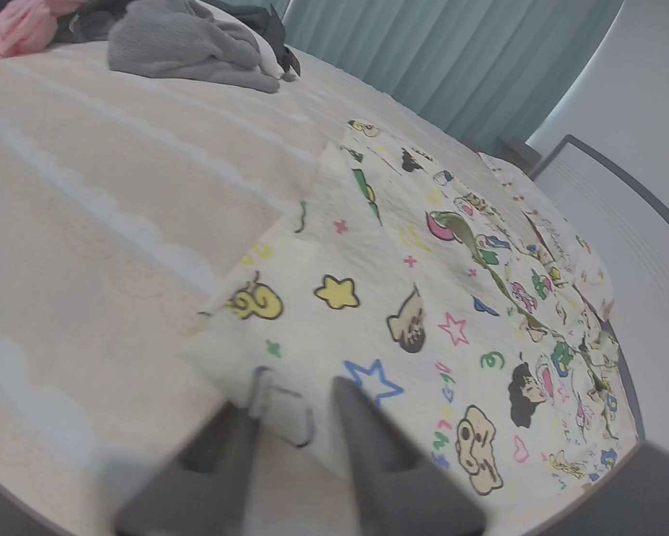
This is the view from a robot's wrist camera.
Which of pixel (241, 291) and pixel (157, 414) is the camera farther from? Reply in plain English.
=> As for pixel (241, 291) and pixel (157, 414), the farther away is pixel (241, 291).
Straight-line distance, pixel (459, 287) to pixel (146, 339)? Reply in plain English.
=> The estimated distance from pixel (146, 339) to pixel (459, 287) is 19.8 centimetres.
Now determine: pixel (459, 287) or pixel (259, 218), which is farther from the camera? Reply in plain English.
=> Between pixel (259, 218) and pixel (459, 287), the one that lies farther from the camera is pixel (459, 287).
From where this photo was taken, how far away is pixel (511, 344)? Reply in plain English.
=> The camera's distance to pixel (511, 344) comes out to 17.5 centimetres.
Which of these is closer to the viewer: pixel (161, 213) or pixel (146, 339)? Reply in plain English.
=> Looking at pixel (161, 213) and pixel (146, 339), the camera sits closer to pixel (146, 339).
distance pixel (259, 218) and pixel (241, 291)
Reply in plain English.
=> Measured point to point, pixel (259, 218) and pixel (241, 291) are 5.1 centimetres apart.
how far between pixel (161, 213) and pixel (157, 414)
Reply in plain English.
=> The Euclidean distance from pixel (161, 213) to pixel (157, 414) measures 9.0 centimetres.
